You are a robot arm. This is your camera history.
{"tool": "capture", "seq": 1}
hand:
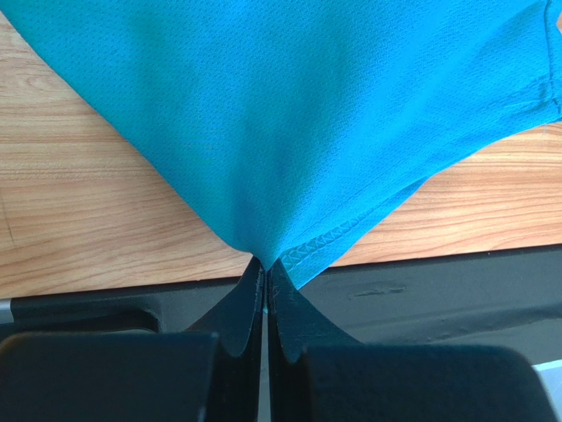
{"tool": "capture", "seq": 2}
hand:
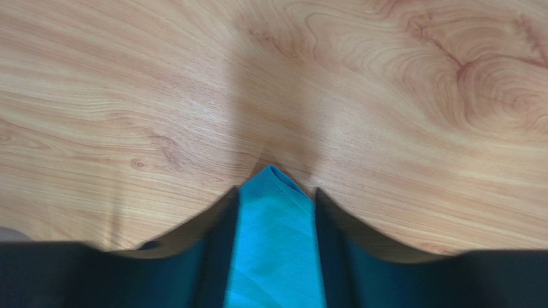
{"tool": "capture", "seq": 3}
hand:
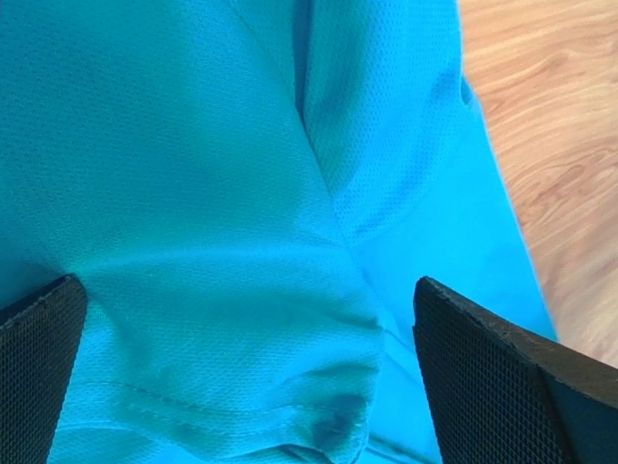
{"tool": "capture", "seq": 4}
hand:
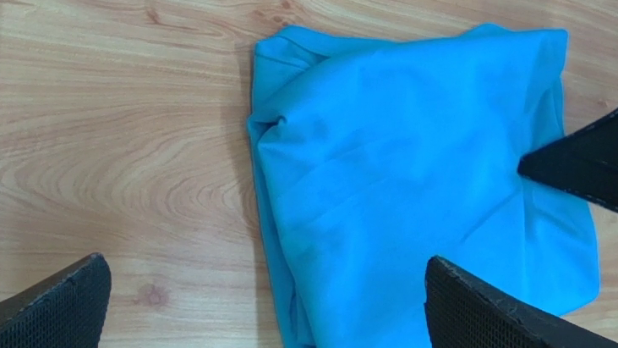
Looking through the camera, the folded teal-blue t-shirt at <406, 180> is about 13 inches away.
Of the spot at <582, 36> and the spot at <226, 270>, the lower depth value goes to the spot at <226, 270>.
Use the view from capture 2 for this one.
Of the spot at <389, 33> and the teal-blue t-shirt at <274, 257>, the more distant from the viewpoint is the teal-blue t-shirt at <274, 257>.
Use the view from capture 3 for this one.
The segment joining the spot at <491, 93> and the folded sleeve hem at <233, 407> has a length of 6 inches.
